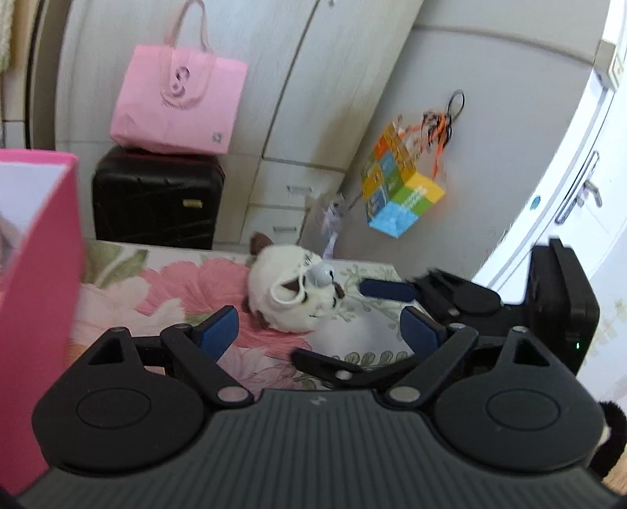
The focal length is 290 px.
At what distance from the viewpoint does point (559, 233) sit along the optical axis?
57.0cm

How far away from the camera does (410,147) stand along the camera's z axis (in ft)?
2.238

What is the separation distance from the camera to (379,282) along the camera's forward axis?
0.246 m

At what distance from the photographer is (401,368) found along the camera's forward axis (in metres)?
0.147

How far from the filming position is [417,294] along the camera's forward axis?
0.228 meters

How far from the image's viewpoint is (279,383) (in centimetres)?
21.1

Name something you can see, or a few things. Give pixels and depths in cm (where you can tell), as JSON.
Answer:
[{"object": "colourful gift bag", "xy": [399, 195], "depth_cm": 66.8}, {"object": "white door", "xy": [568, 195]}]

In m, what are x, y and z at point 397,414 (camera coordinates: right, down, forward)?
(0.017, 0.035, 0.050)

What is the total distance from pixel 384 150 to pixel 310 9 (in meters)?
0.474

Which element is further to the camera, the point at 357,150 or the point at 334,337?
the point at 357,150

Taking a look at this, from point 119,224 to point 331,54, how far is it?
30.27 inches

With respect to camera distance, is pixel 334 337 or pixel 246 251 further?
pixel 246 251

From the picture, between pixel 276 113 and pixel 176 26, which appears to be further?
pixel 276 113

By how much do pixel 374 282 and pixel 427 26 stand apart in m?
0.973

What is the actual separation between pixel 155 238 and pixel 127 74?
43.5 cm

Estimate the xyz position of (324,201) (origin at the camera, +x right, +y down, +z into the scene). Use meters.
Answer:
(0.031, -0.154, 1.118)

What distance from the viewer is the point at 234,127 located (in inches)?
31.89

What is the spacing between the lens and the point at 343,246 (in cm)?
108.8
